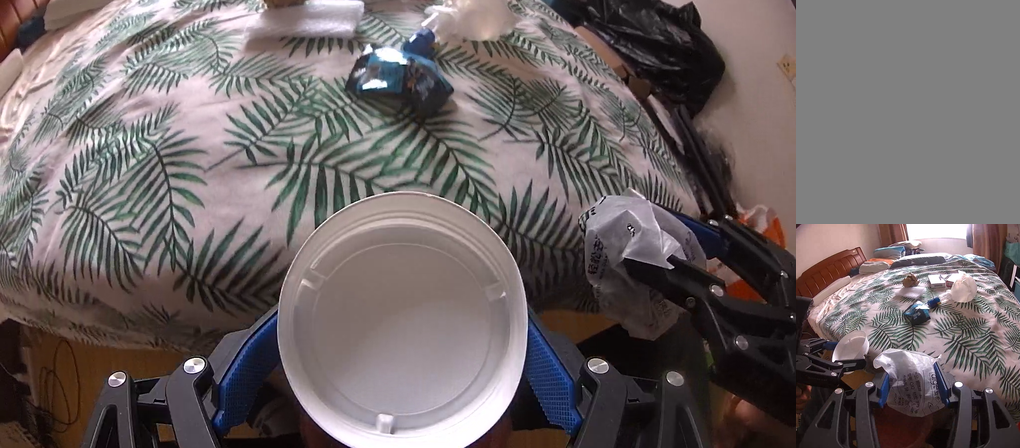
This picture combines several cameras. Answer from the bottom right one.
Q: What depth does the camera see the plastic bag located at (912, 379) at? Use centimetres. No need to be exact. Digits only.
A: 10
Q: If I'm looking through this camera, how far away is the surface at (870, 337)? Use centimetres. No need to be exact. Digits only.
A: 29
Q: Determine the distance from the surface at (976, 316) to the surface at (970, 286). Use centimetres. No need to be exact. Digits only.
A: 11
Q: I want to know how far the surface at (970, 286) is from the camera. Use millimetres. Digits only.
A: 276
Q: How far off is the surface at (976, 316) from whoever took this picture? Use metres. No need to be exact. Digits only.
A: 0.26
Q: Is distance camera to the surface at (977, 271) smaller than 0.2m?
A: no
